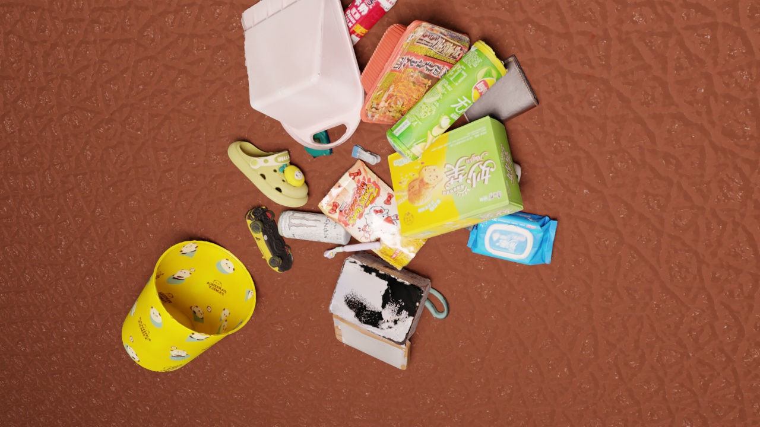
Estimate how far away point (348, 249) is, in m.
1.08
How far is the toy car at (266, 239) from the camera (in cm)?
116.8
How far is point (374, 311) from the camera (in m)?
1.07
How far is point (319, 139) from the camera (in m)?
1.06
